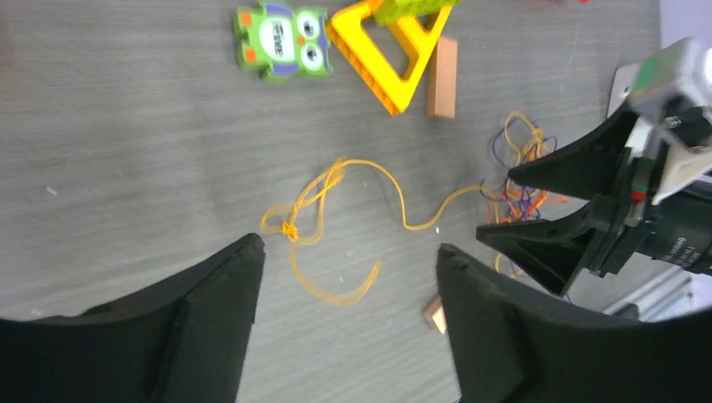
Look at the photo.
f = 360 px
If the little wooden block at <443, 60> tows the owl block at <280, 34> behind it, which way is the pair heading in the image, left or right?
right
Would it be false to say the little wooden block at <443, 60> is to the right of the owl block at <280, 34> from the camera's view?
no
